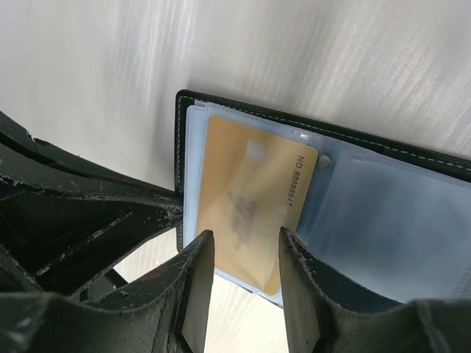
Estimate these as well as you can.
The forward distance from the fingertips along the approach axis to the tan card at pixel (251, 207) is 1.5cm.
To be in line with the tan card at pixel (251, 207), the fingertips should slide 0.2cm to the right.
